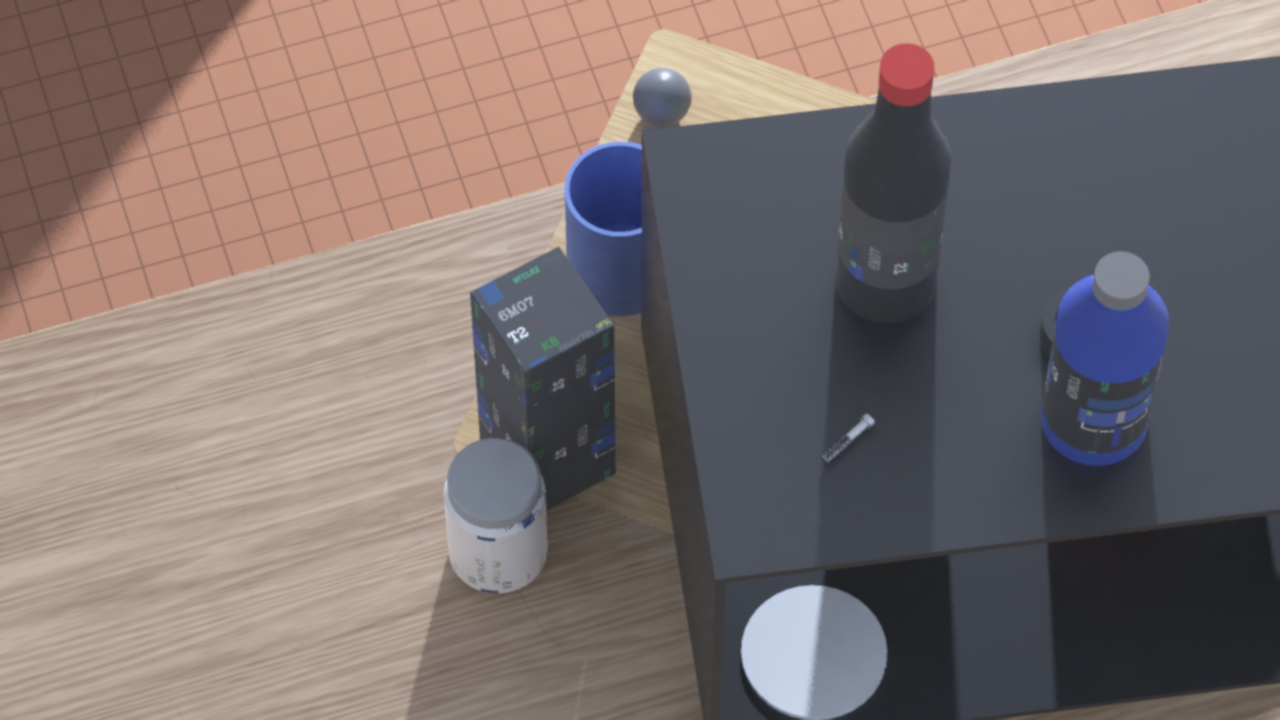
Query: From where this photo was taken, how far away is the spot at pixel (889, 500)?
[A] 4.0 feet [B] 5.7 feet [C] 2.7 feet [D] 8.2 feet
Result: D
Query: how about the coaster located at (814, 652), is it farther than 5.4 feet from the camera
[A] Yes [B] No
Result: A
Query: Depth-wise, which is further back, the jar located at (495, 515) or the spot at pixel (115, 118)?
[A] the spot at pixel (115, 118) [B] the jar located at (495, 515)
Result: A
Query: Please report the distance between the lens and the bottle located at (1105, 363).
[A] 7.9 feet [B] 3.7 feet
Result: A
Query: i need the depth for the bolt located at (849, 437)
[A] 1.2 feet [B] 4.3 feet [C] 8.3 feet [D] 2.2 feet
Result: C
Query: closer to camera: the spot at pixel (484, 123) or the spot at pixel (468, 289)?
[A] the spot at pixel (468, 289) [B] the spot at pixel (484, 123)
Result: A
